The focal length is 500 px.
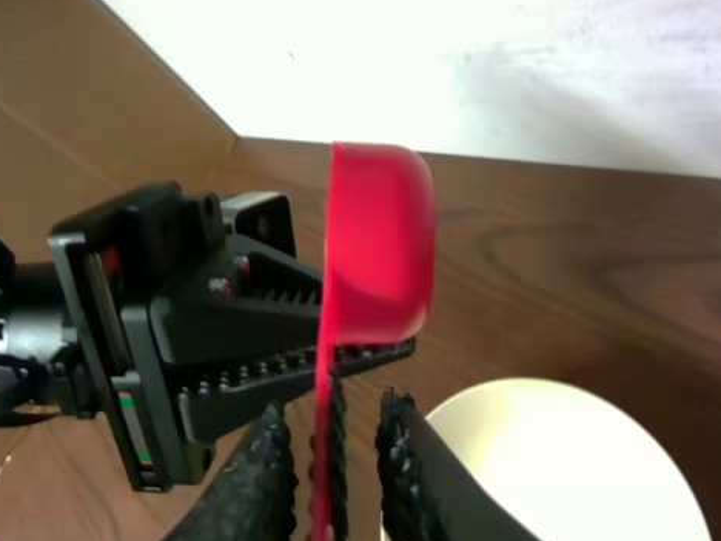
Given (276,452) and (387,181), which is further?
(387,181)

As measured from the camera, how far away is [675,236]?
1.382 feet

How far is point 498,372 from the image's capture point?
440 millimetres

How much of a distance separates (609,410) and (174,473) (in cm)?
23.2

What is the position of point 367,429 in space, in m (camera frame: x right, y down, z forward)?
(0.006, 0.150, 0.476)

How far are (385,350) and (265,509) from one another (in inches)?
3.56

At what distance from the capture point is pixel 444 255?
1.764ft

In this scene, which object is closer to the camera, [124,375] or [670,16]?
[124,375]

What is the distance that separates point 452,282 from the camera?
20.27 inches

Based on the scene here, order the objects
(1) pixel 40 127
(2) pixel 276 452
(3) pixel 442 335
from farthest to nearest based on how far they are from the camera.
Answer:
(1) pixel 40 127 > (3) pixel 442 335 > (2) pixel 276 452

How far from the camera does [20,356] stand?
157 millimetres

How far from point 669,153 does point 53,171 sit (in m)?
0.81

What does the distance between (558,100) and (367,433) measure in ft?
1.12

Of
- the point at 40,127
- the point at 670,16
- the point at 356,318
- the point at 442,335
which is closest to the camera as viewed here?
the point at 356,318

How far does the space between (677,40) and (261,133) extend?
67.4 cm

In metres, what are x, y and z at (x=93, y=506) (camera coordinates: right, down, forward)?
(-0.355, 0.314, 0.635)

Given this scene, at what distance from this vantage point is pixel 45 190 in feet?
2.48

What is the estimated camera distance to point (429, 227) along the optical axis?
13.1cm

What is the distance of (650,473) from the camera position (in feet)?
0.90

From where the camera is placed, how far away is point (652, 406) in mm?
368

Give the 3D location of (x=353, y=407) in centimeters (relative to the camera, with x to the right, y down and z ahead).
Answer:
(-0.8, 13.5, 49.6)

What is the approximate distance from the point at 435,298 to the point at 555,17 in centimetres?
26.4

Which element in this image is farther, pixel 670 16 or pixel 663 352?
pixel 663 352
